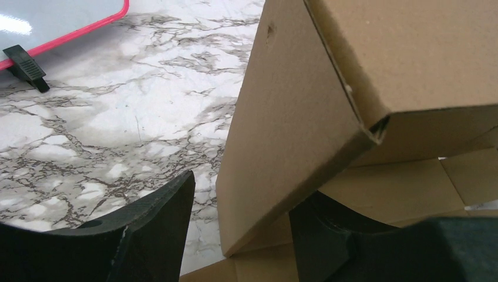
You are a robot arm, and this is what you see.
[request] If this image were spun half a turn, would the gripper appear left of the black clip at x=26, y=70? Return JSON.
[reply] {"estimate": "yes"}
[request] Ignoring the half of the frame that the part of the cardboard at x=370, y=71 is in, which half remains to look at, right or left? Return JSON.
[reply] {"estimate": "left"}
